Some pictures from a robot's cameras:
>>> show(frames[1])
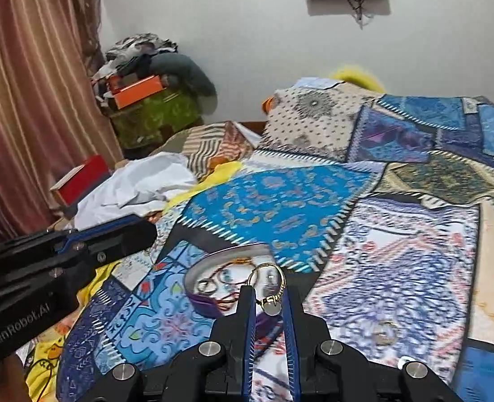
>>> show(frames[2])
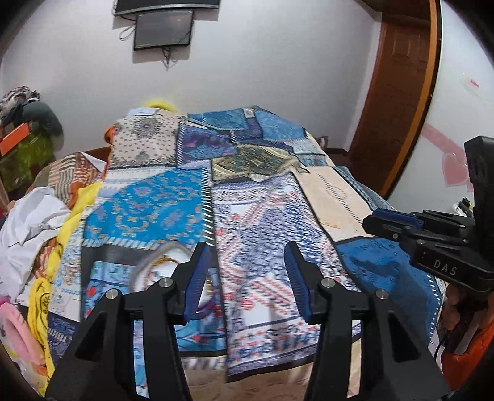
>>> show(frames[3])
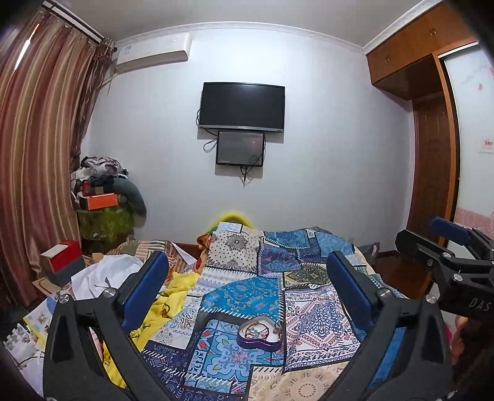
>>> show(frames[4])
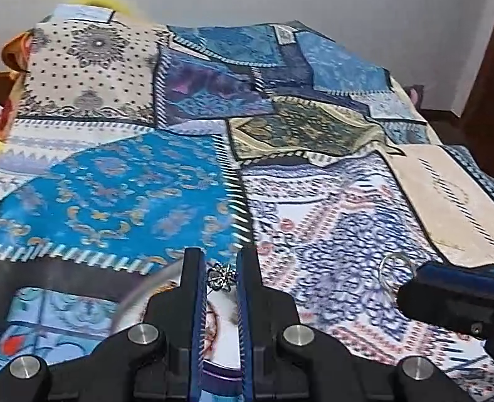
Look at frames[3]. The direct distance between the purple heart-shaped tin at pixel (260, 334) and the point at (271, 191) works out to one hundred forty-three centimetres.
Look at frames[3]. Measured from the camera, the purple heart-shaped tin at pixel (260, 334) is thirty-four centimetres away.
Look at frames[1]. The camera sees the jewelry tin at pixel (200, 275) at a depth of twenty-nine centimetres.
